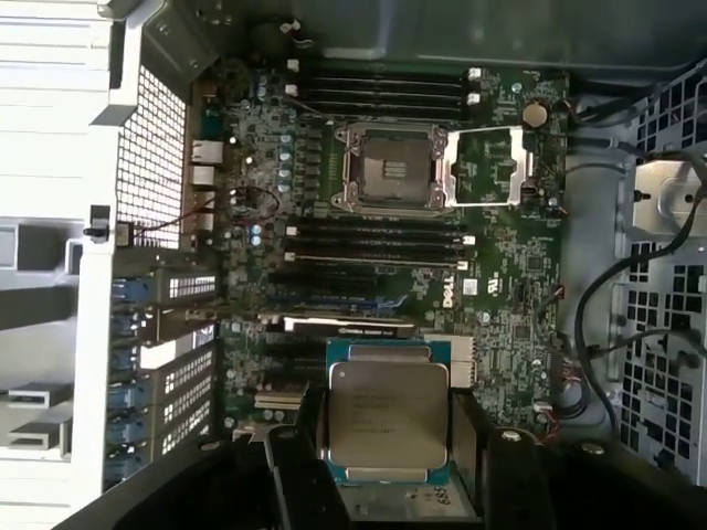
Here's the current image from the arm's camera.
I'm trying to tell which is farther from the camera, the spot at pixel (661, 105) or the cpu @ (388, 419). Answer: the spot at pixel (661, 105)
How far back from the lens is the spot at pixel (639, 139)? (Unit: millimeters) A rough figure will do. Answer: 369 millimetres
Which lies at the greater depth: the spot at pixel (83, 474) or the spot at pixel (77, 129)? Answer: the spot at pixel (77, 129)
